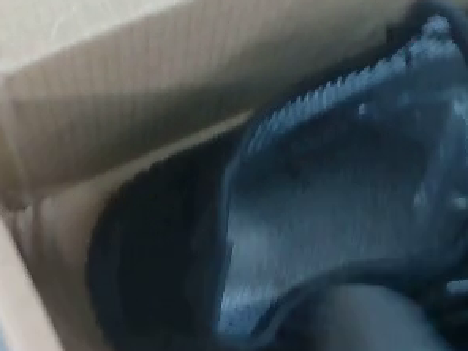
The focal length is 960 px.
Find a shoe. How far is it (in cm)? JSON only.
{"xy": [437, 160], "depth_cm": 27.5}
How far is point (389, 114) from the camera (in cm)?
28.1
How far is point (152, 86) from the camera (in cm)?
29.6
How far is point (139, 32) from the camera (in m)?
0.26
